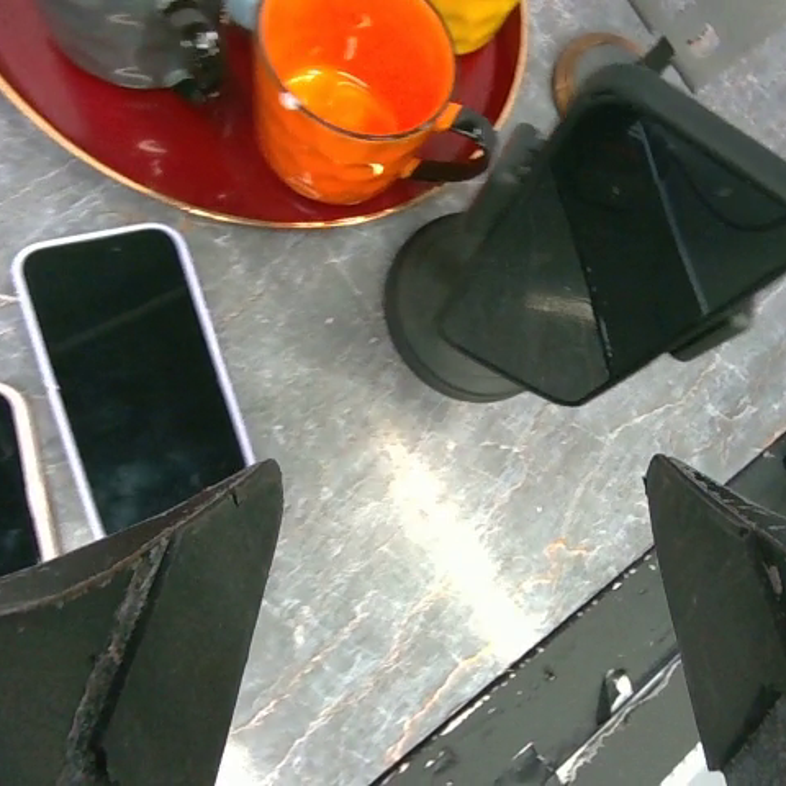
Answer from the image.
[request] What distance lies between the red tray at pixel (190, 156) and the tips of the gripper? Tell me briefly.
[reply] Close to 27.1 cm.
[request] How much further along its pointing direction must the tool tip go to reach the level of the orange cup at pixel (354, 74)? Tell me briefly.
[reply] Still 27.8 cm.
[request] my fingertips and the black phone at pixel (649, 220): how far apart? Answer in a sentence.
[reply] Distance is 8.9 cm.
[request] is it lined up with the orange cup at pixel (354, 74) within 3.6 cm or not
Return a boolean.
[reply] false
